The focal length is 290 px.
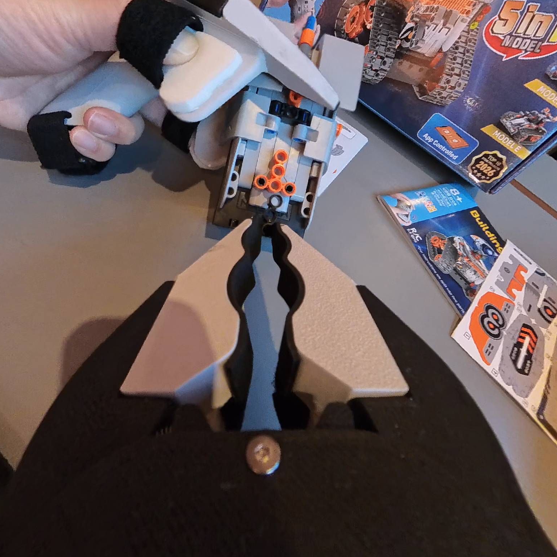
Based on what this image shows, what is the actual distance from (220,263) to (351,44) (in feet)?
0.47

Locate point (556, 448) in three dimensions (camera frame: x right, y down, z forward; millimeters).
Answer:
(184, 111, 212)

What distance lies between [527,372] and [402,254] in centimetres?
12.3

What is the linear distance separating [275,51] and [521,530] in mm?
163

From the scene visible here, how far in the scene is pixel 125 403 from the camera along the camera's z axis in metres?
0.06

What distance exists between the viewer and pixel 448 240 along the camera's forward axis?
0.27 m

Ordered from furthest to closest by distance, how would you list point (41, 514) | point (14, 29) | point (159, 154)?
point (159, 154), point (14, 29), point (41, 514)

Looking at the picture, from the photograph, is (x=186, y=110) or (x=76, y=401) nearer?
(x=76, y=401)

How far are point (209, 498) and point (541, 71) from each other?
371 millimetres

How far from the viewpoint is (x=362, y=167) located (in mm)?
283

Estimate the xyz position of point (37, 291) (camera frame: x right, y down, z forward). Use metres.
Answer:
(-0.123, 0.005, 0.144)

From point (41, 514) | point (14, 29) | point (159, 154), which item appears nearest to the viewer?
point (41, 514)

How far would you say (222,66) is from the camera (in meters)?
0.12

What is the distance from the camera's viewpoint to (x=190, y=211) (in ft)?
0.64

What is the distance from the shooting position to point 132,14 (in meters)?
0.11

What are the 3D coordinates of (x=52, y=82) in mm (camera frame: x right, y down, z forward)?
(-115, -100, 133)

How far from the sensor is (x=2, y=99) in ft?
0.42

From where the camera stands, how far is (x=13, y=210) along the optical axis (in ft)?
0.51

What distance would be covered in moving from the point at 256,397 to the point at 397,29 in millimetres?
343

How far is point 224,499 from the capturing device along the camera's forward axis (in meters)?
0.05

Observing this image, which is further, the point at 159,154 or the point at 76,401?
the point at 159,154

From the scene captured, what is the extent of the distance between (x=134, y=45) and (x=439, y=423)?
167 mm
